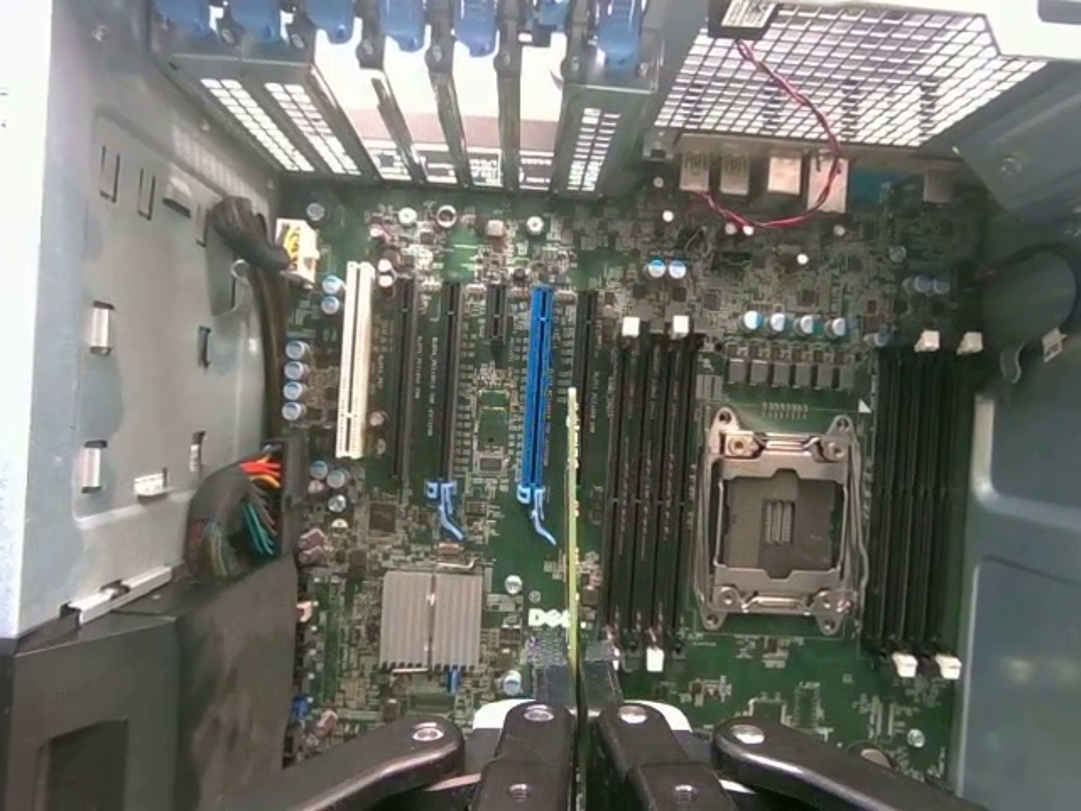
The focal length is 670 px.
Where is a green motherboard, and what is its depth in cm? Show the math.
Pixel: (681, 320)
Edges: (309, 455), (922, 479)
Size in the image = √((922 - 309)² + (479 - 455)²) = 613 px
True size ≈ 28.5 cm
Distance from the camera = focal length · true size / size in the image = 670 · 28.5 / 613 = 31.2 cm
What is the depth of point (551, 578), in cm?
30.8
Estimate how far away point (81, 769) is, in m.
0.17
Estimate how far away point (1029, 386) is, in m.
0.28
